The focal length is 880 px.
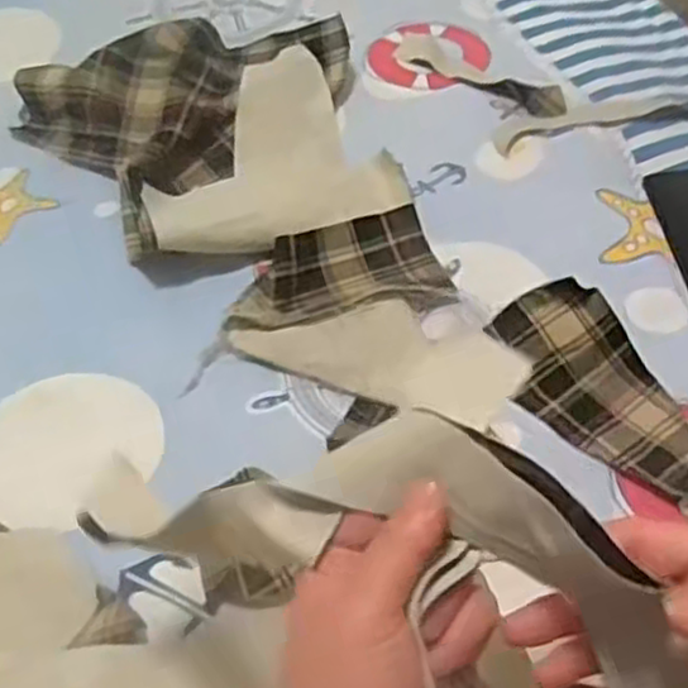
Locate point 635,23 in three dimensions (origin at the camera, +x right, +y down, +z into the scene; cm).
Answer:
(34.0, -37.4, 103.0)

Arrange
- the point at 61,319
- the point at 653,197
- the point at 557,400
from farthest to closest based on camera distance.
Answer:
the point at 653,197, the point at 61,319, the point at 557,400

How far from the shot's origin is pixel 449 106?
0.919 meters

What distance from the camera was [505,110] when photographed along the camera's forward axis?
914mm

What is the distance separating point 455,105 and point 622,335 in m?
0.345

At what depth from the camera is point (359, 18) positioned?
102.9 cm

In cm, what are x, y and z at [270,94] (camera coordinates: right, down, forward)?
(-7.6, -25.5, 90.1)

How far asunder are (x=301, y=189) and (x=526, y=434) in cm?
31.5

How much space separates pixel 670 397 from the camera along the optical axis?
694 mm

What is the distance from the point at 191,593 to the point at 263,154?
0.432 meters

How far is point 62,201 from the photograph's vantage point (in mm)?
852

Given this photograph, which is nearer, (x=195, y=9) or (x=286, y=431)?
(x=286, y=431)

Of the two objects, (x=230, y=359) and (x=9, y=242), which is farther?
(x=9, y=242)

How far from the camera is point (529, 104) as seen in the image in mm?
916

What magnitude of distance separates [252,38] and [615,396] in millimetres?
618

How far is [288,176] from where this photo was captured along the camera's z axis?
834 millimetres

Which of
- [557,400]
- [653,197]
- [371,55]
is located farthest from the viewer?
[371,55]

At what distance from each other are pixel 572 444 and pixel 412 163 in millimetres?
339

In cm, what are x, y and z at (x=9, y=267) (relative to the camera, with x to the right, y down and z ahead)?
(-30.9, -7.1, 81.1)

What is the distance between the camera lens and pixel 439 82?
947mm

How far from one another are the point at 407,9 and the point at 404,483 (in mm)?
862

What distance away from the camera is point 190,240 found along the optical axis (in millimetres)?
745

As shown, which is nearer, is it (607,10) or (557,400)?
(557,400)
